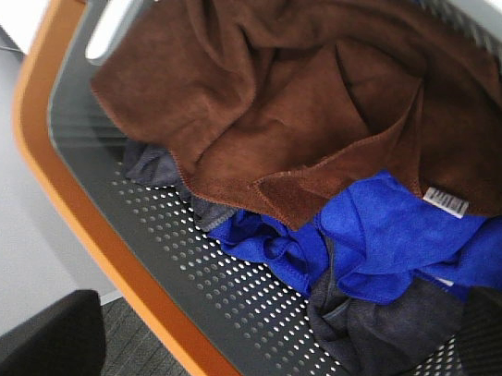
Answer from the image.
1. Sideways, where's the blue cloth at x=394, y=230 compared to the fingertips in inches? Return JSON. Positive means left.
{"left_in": -3.5}
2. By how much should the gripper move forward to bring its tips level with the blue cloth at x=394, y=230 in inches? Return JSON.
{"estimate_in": 8.5}
